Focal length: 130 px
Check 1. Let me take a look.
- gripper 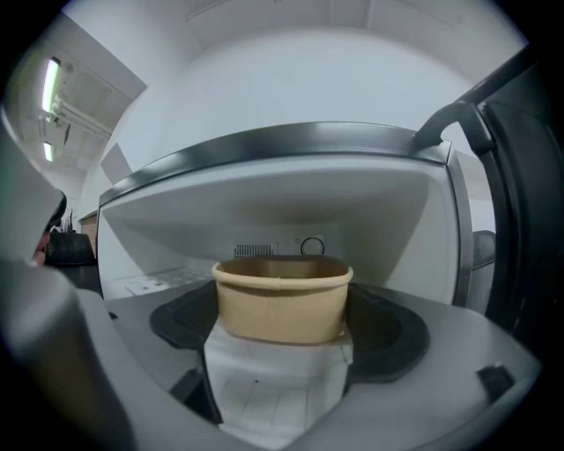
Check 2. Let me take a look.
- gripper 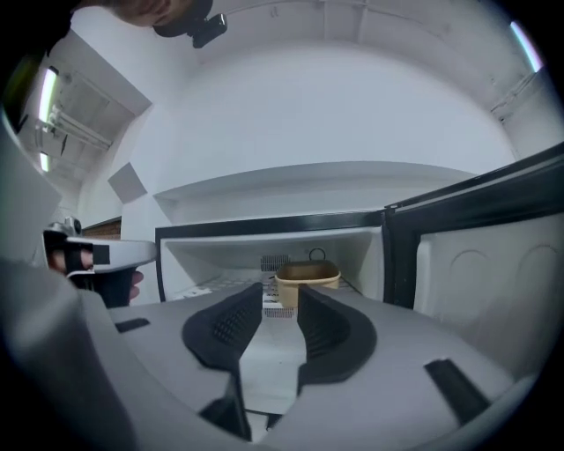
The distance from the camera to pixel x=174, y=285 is 21.1 centimetres.
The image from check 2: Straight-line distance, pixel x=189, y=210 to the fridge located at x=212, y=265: 53.7 centimetres.
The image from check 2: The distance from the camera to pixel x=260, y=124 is 51.8 centimetres.
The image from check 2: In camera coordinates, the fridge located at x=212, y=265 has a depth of 34.5 centimetres.
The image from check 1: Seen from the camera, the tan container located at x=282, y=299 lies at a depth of 6.3 centimetres.
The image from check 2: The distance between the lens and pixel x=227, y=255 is 39.1 centimetres.
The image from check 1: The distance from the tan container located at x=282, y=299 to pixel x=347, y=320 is 4.7 centimetres.
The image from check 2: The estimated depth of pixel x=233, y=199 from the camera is 67.2 centimetres.
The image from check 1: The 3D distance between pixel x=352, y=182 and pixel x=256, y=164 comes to 5.4 centimetres.
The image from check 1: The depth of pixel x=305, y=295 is 6.2 centimetres.
